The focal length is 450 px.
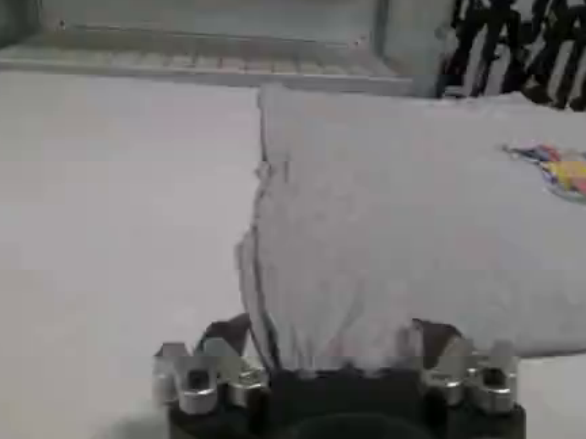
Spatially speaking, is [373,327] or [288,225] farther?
[288,225]

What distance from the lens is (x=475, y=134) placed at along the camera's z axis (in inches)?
20.59

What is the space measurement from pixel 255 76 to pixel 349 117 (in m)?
0.446

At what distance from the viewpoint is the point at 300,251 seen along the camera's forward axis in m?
0.293

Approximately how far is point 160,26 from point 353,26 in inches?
20.93

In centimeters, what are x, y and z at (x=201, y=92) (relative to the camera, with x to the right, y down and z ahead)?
(-11.8, -16.4, 58.2)

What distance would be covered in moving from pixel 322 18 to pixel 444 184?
3.307 feet

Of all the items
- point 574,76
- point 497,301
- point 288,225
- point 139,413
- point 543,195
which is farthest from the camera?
point 574,76

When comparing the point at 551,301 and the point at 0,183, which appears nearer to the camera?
the point at 551,301

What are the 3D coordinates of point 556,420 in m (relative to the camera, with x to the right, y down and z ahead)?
(0.118, 0.090, 0.194)

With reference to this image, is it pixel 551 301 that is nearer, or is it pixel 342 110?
pixel 551 301

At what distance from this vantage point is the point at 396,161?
0.438m

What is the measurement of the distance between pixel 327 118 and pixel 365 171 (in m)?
0.143

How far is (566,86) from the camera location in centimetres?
116.7

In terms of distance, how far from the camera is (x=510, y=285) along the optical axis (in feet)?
0.901

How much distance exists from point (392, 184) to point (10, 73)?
0.516 meters

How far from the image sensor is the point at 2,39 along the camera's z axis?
3.400 feet

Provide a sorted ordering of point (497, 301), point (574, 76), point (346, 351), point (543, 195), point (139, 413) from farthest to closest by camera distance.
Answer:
1. point (574, 76)
2. point (543, 195)
3. point (497, 301)
4. point (346, 351)
5. point (139, 413)

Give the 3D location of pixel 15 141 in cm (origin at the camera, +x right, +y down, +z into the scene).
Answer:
(-25.2, -7.1, 41.3)

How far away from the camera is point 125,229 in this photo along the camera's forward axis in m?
0.306

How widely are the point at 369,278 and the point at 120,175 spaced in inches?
8.90

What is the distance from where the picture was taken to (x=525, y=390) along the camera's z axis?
0.208 m

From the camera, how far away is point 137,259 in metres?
0.279
